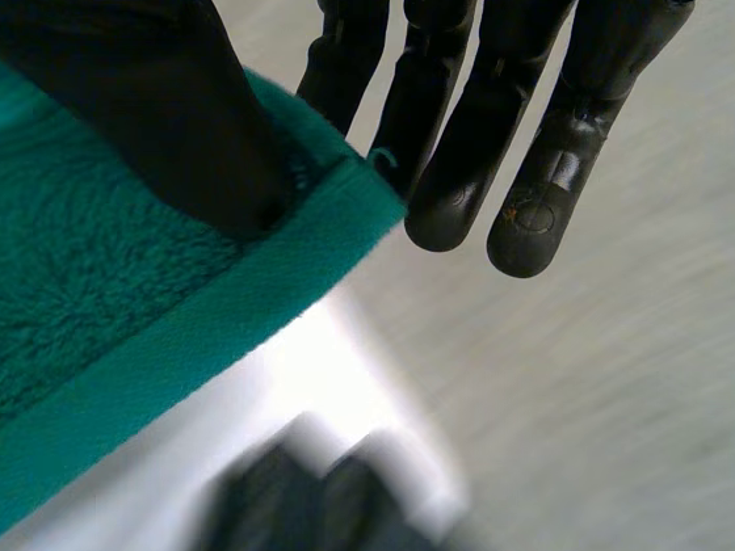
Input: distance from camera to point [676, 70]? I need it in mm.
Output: Depth: 458mm.
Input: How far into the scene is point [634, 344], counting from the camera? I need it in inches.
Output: Point [634, 344] sits about 21.0in away.
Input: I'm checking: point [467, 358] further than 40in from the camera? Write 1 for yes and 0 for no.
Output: 0
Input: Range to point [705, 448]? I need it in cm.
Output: The camera is 53.8cm from point [705, 448].
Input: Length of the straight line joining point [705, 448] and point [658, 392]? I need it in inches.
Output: They're about 3.0in apart.
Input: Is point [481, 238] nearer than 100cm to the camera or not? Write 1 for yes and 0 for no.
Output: 1
